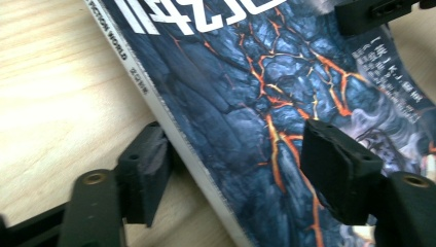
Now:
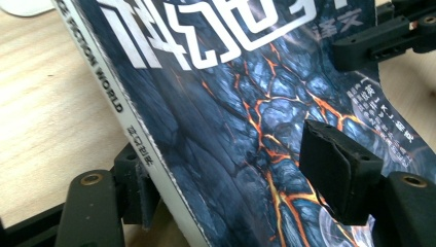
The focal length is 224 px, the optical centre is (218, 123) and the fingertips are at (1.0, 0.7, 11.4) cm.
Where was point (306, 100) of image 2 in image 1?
[310, 57]
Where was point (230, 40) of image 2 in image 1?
[237, 6]
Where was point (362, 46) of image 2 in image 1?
[363, 4]
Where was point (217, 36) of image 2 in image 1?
[224, 3]
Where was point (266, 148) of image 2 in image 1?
[268, 95]
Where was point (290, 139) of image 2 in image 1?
[293, 89]
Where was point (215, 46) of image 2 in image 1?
[222, 11]
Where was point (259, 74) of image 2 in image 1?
[264, 34]
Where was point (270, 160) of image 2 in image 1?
[271, 105]
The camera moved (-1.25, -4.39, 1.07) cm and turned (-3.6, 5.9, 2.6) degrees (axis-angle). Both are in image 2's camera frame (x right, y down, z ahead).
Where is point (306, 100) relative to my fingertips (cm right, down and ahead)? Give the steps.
In image 1: (310, 57)
Lens distortion: small
With the camera's turn undone = (310, 57) rotated by (3.6, -5.9, -2.6) degrees = (282, 40)
Shift in y = 40 - 100 = -60 px
Pixels from centre = 40 - 123 = -83 px
Depth = (focal length × move down - pixels from centre × move ahead) / shift = (224 × (-4.39) - (-83) × 1.07) / (-60) = (-983.36 - (-88.81)) / (-60) = -894.55 / (-60) = 14.9 cm
Right of the camera = (x - centre x) × depth / focal length = (306 - 218) × 14.9 / 224 = 5.9 cm
Down from the camera = (y - centre y) × depth / focal length = (100 - 123) × 14.9 / 224 = -1.5 cm
Offset = (right, down, depth) - fingertips = (5.9, -1.5, 14.9) - (1.0, 0.7, 11.4) = (4.9, -2.2, 3.5) cm
If I closed now, would that point be between the fingertips? no
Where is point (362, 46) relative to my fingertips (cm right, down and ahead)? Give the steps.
In image 1: (363, 4)
Lens distortion: small
With the camera's turn undone = (363, 4) rotated by (3.6, -5.9, -2.6) degrees = (331, -13)
Shift in y = -13 - 46 = -59 px
Pixels from centre = -13 - 123 = -136 px
Depth = (focal length × move down - pixels from centre × move ahead) / shift = (224 × (-4.39) - (-136) × 1.07) / (-59) = (-983.36 - (-145.52)) / (-59) = -837.84 / (-59) = 14.2 cm
Right of the camera ≈ 9.3 cm
Down from the camera ≈ -4.9 cm
Offset = (right, down, depth) - fingertips = (9.3, -4.9, 14.2) - (1.0, 0.7, 11.4) = (8.3, -5.6, 2.8) cm
If I closed now, would that point be between the fingertips? no
